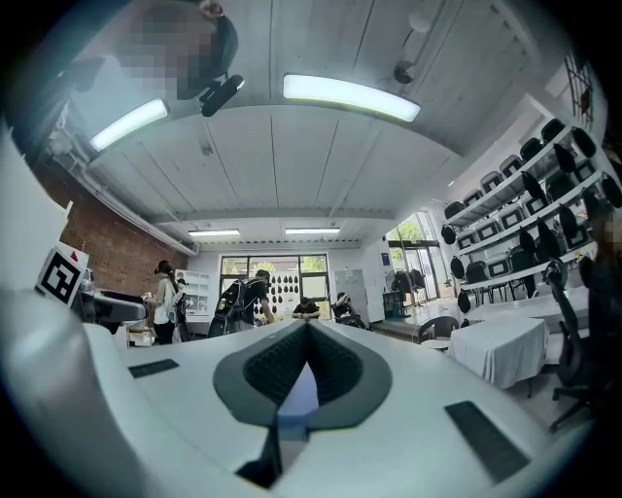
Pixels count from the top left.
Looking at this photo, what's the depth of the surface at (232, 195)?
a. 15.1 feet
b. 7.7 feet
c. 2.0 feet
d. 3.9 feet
b
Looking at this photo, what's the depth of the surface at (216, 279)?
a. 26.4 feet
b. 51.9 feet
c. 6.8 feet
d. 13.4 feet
d
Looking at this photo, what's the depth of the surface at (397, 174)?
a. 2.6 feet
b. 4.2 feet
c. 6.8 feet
c
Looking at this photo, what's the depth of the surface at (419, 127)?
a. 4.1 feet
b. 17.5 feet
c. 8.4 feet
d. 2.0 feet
a
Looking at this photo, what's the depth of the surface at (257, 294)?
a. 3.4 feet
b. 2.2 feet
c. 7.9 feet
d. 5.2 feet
d
